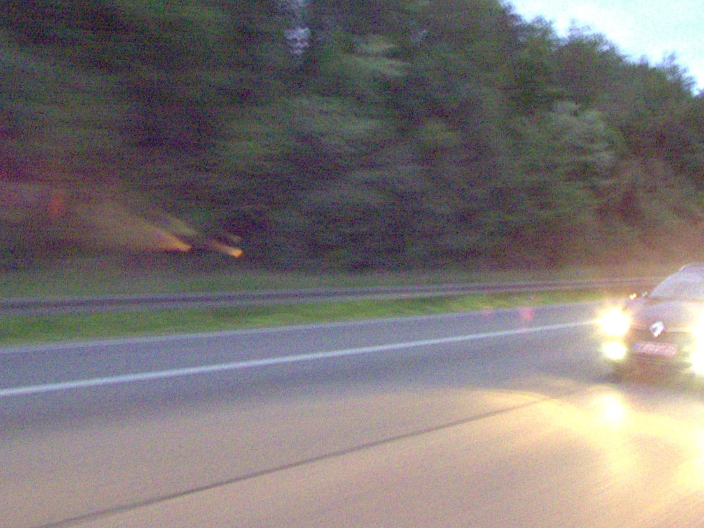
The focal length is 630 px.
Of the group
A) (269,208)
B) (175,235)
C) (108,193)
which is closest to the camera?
(108,193)

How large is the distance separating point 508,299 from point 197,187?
1340 centimetres

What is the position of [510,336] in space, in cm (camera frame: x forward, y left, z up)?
(1261, -316, -139)

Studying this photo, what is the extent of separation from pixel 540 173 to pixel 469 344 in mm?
33276

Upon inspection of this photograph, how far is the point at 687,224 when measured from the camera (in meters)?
60.5

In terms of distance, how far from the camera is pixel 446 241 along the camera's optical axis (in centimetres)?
3070

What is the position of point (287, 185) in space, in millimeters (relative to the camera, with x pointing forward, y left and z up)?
(28616, 2945, 3426)

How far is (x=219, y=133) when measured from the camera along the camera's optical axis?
27.8 metres

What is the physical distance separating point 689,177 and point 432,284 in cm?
5924

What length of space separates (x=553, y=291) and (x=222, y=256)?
1269 cm

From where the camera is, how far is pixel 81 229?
20.2 meters

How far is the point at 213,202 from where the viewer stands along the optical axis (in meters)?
25.9

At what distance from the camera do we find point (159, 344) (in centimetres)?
1138

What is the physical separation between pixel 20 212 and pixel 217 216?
815 cm

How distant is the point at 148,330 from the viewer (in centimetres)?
1291

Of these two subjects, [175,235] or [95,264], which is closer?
[95,264]

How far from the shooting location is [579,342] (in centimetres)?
1170

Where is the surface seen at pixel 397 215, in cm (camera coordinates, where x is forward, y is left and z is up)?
(3220, -228, 238)

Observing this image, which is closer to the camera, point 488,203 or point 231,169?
point 231,169

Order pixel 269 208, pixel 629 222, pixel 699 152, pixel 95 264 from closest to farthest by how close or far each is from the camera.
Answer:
pixel 95 264, pixel 269 208, pixel 629 222, pixel 699 152

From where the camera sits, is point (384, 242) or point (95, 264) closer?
point (95, 264)

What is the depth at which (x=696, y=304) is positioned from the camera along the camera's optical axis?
8.16m

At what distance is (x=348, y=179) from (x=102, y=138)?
33.6 feet
